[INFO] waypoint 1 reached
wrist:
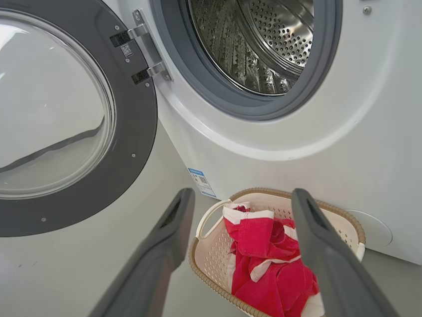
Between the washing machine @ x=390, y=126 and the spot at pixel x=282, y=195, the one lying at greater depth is the spot at pixel x=282, y=195.
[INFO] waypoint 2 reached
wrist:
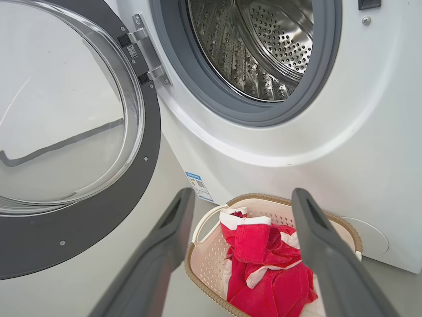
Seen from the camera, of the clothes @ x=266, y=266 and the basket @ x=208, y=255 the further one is the basket.
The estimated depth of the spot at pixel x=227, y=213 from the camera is 0.550m.
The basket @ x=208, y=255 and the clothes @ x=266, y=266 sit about 0.132m from each other.
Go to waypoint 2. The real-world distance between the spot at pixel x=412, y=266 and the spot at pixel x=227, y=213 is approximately 0.370m.
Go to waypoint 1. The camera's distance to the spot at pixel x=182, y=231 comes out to 0.087m.
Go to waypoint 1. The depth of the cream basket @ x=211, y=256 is 0.520m.
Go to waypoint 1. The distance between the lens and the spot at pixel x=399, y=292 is 0.397m.
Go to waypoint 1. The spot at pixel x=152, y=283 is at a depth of 0.067m.
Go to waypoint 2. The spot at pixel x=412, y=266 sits 0.391m from the camera.
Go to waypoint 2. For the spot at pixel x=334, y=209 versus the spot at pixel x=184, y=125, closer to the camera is the spot at pixel x=334, y=209.
